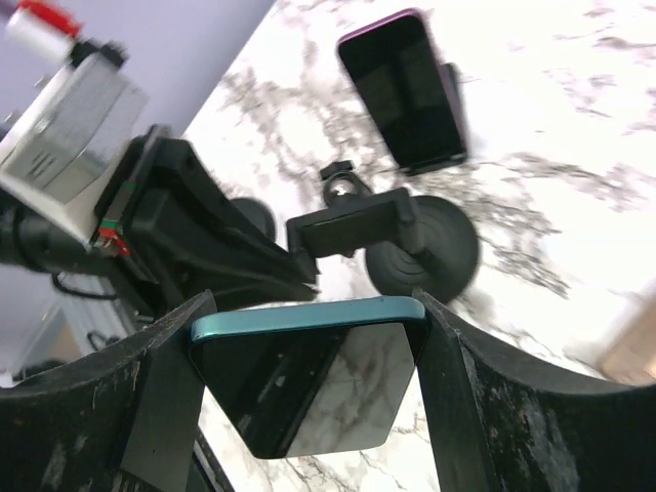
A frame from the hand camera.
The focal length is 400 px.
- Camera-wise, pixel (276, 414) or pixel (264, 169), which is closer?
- pixel (276, 414)
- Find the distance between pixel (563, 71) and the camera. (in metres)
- approx. 0.370 m
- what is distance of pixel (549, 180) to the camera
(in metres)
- approx. 0.354 m
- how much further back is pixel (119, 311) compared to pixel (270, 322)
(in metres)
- approx. 0.500 m
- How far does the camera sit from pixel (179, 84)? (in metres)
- approx. 0.627 m
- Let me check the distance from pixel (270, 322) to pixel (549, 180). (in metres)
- approx. 0.335 m
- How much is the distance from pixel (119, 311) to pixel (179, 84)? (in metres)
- approx. 0.363 m
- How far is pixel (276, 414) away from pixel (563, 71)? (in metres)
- approx. 0.399 m
